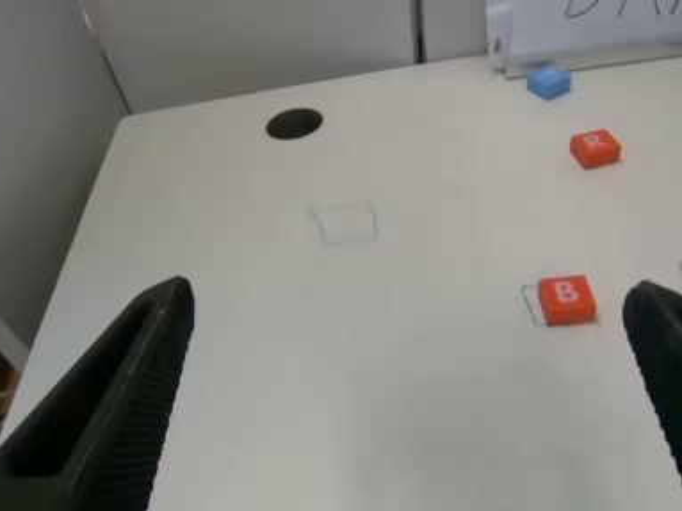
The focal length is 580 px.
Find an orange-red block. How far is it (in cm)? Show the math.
Location: (561, 292)
Edges: (541, 303), (594, 298)
Span in pixels = √((594 − 541)² + (303 − 298)²) = 53 px
Real span ≈ 3.4 cm
Depth = focal length × real span ÷ span in pixels = 580 × 3.4 ÷ 53 = 37.2 cm
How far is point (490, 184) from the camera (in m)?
0.48
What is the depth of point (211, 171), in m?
0.55
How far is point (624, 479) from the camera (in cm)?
29.9
